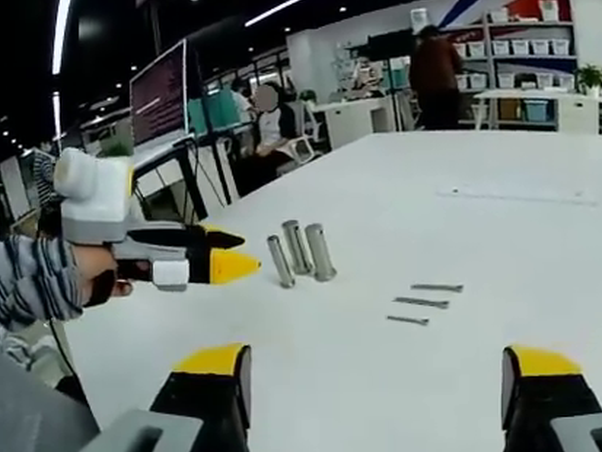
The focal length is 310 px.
In this image, the depth of point (583,61) is roughly 2681 millimetres.
Relative to the camera, point (317,258) sits at a depth of 343 millimetres.
Taking point (162,341) as the reference, point (217,197) is farther away by 1871 millimetres.
